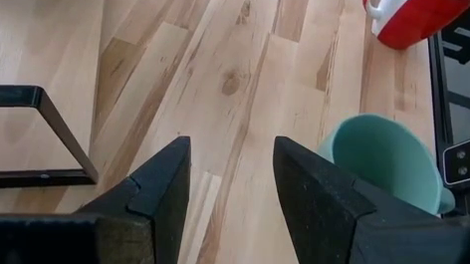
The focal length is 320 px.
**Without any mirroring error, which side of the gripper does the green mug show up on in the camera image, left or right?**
right

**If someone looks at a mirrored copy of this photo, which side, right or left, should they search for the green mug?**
left

